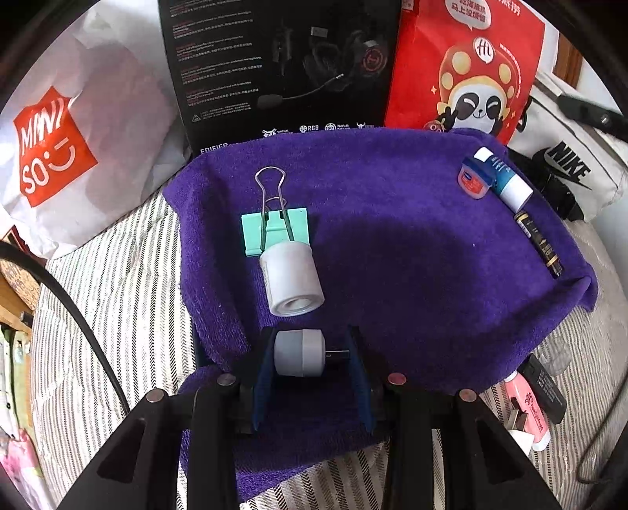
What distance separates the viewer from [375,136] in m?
0.184

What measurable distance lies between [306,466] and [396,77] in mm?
315

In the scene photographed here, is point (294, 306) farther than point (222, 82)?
No

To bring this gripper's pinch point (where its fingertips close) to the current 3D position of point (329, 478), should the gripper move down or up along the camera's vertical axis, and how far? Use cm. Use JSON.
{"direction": "down", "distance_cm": 7.2}

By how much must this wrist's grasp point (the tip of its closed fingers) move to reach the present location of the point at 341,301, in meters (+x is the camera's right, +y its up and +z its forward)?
(0.018, 0.018, 0.006)

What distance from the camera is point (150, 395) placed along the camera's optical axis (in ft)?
0.208

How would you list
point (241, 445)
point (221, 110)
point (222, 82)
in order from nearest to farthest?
point (241, 445)
point (222, 82)
point (221, 110)

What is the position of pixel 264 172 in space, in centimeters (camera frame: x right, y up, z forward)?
(-3.6, 7.9, 17.6)

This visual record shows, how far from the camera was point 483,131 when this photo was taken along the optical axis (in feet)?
0.704

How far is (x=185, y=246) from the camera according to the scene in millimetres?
121

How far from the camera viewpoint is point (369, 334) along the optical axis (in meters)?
0.127

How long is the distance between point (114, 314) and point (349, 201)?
202 millimetres

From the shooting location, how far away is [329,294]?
0.139m

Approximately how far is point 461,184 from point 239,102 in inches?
8.89

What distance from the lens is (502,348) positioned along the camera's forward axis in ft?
0.383

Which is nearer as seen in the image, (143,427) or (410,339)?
(143,427)

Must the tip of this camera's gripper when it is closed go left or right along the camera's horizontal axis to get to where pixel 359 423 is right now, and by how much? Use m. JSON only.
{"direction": "right", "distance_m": 0.025}

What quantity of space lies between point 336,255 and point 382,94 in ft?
0.606

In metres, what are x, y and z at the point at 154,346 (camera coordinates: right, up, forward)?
(-0.099, -0.048, 0.126)

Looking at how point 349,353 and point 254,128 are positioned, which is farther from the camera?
point 254,128

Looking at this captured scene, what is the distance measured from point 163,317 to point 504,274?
0.835 ft

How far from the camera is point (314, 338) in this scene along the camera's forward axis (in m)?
0.105

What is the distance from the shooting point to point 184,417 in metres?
0.063

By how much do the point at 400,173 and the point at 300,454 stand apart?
0.225m

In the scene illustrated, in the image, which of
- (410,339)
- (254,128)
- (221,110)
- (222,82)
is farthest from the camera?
(254,128)

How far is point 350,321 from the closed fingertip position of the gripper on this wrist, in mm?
24

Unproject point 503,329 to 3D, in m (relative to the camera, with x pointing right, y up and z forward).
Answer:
(0.134, -0.040, 0.124)
